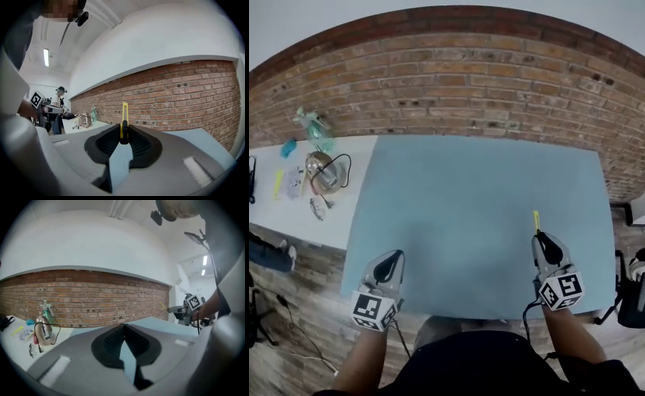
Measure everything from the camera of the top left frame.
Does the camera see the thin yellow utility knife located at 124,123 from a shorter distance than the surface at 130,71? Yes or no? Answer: yes
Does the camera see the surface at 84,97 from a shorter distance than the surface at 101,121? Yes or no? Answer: no
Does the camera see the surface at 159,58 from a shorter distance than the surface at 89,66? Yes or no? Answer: yes
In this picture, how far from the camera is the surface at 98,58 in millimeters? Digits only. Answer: 904
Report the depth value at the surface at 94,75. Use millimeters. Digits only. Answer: 922
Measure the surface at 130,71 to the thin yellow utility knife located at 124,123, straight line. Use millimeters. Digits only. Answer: 585
